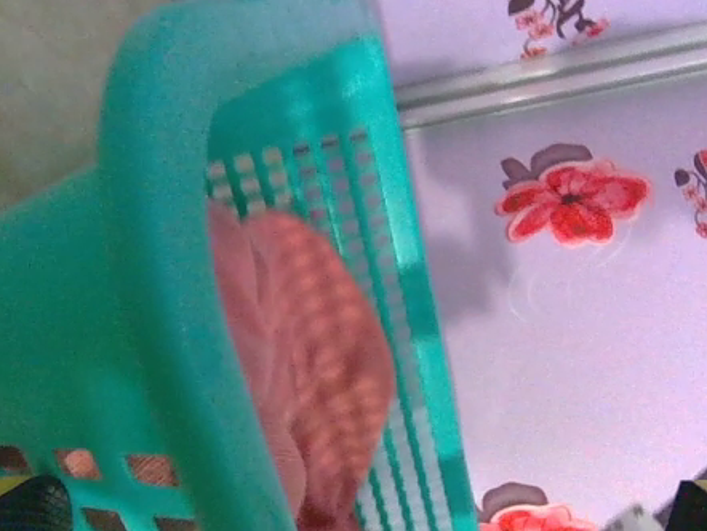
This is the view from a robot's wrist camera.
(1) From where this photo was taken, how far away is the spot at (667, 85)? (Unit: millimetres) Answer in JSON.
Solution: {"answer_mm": 510}
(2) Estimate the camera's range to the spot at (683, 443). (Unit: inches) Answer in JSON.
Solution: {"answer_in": 18.1}
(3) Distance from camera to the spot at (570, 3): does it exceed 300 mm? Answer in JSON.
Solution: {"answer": true}
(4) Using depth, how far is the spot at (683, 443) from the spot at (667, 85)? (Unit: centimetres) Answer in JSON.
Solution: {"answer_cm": 28.4}
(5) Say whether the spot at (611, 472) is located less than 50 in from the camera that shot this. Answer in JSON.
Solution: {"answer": true}
